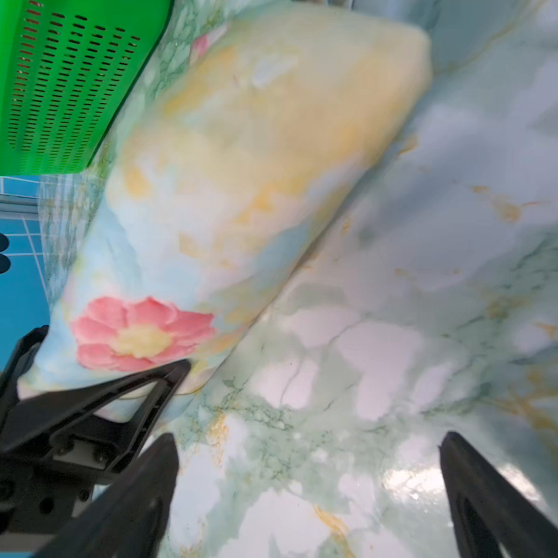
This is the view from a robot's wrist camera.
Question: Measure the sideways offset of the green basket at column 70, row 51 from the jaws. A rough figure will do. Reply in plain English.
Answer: About 0.18 meters left, I think.

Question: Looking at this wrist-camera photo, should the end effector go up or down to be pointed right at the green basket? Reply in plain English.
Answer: Needs to go up.

